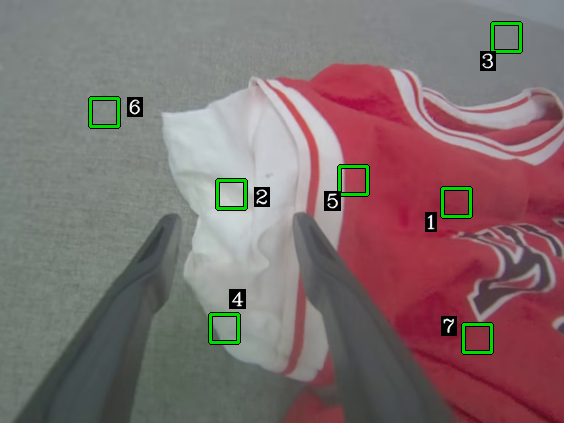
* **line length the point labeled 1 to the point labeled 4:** 12.1 cm.
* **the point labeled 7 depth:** 12.4 cm.
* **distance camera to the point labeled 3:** 30.2 cm.
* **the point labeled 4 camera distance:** 11.2 cm.
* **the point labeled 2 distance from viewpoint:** 12.5 cm.
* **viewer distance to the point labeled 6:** 15.5 cm.
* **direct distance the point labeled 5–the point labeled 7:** 8.0 cm.
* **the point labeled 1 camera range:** 14.6 cm.
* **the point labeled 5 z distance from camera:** 12.8 cm.
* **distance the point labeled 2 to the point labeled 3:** 35.0 cm.
